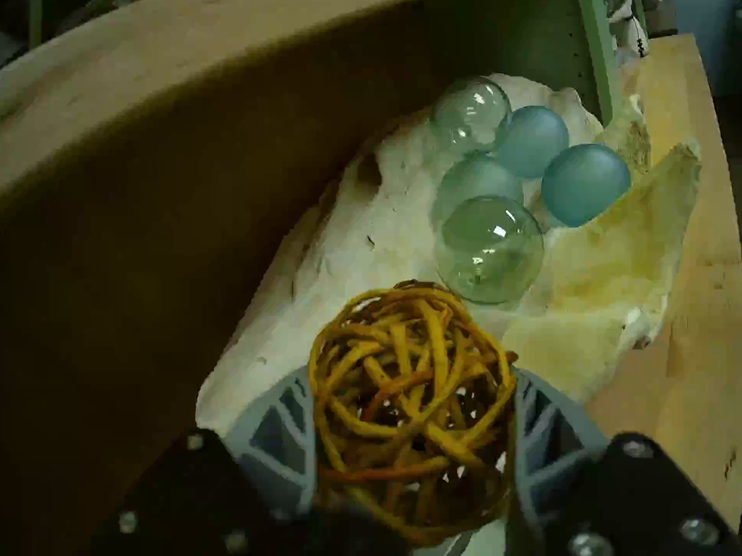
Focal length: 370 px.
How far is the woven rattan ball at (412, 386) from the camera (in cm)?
10.9
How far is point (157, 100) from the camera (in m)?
0.107
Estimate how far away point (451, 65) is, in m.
0.636
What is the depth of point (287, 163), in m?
0.444
